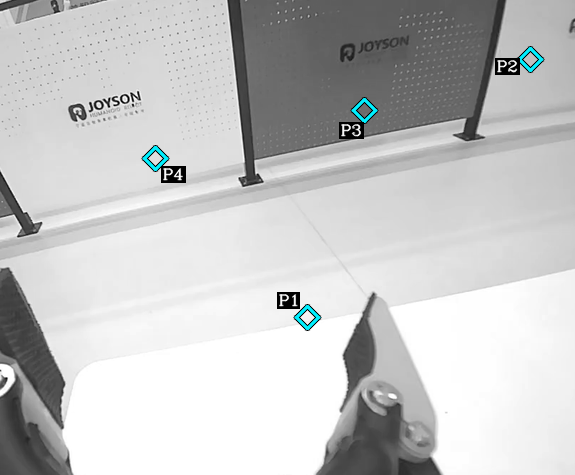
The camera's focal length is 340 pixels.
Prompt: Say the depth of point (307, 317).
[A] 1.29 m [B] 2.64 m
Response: [A] 1.29 m

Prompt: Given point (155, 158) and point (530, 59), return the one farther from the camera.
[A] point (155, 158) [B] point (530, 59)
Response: [B] point (530, 59)

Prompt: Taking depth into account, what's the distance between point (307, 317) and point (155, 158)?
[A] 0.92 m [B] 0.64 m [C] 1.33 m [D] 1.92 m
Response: [C] 1.33 m

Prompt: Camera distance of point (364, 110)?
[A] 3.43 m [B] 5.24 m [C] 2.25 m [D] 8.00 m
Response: [C] 2.25 m

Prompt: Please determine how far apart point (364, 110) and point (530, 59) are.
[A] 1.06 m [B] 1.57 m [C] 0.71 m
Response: [A] 1.06 m

